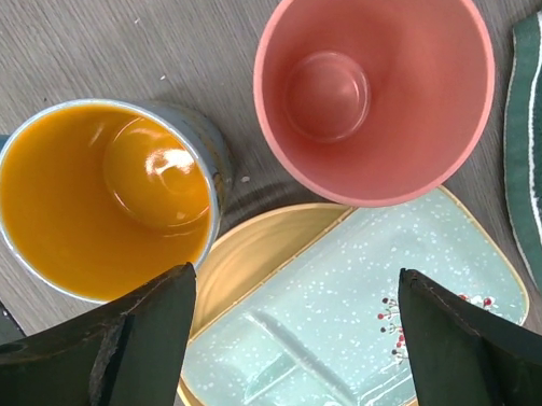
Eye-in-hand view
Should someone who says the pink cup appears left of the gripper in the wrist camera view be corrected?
yes

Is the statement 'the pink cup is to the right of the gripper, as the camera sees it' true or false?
true

